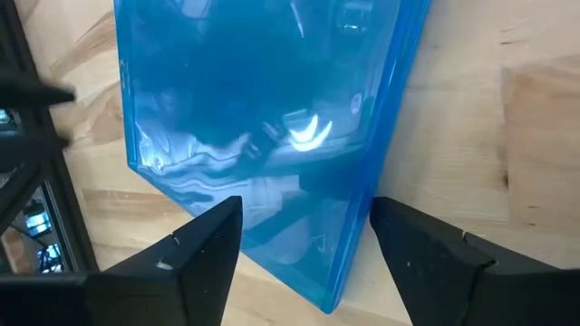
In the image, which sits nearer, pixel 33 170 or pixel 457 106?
pixel 457 106

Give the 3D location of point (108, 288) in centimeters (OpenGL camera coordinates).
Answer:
(-2.3, -1.6, -3.7)

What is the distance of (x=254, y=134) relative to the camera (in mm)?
128

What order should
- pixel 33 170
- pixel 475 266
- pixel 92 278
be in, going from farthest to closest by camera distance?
pixel 33 170, pixel 475 266, pixel 92 278

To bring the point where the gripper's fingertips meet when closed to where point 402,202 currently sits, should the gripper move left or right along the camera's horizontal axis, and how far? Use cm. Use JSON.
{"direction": "right", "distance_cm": 3.0}

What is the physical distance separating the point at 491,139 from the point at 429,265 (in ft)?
0.143

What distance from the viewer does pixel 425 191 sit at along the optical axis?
101 mm

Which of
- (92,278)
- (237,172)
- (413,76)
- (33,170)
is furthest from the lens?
(33,170)

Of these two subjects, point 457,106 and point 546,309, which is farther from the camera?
point 457,106

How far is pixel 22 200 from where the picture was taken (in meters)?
0.321

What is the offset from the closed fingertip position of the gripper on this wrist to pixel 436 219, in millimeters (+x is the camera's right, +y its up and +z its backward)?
(31, 3, 28)

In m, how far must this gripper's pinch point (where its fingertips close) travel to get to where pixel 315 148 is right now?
0.024

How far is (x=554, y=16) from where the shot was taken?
0.074 meters

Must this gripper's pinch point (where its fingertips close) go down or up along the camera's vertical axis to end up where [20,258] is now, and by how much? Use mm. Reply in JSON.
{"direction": "down", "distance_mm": 96}

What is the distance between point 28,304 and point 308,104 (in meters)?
0.092

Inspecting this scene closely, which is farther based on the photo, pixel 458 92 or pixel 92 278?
pixel 458 92

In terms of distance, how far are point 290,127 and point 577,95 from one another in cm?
8.4

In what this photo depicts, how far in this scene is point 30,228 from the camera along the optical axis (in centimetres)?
33.9

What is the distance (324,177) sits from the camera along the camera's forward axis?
11.4cm

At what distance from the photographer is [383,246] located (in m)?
0.098

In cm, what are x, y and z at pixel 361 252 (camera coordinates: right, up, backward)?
(2.8, -3.5, -11.4)

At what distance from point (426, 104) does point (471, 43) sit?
2.1 cm

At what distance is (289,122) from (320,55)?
0.091ft

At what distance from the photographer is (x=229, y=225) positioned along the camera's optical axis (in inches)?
3.40

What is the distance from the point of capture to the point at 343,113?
103mm

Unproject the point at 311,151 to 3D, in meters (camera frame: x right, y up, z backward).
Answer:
(0.009, 0.004, -0.114)
